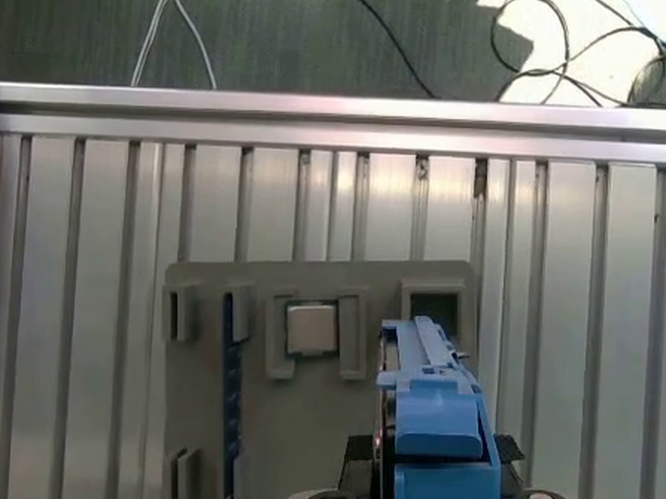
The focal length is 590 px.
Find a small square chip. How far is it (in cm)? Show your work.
Pixel: (309, 329)
Edge pixels: (312, 303), (312, 355)
Size in pixels = 355 - 303 = 52 px
Actual size ≈ 3.4 cm
Distance = focal length * actual size / size in pixels = 590 * 3.4 / 52 = 38.6 cm
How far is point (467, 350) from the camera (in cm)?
38.0
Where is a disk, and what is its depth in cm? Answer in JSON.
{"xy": [437, 422], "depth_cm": 12.5}
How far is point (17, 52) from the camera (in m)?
1.294
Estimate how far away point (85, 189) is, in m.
0.411
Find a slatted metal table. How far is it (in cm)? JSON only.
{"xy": [660, 318], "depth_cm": 39.0}
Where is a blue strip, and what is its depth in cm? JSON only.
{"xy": [231, 377], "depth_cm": 37.8}
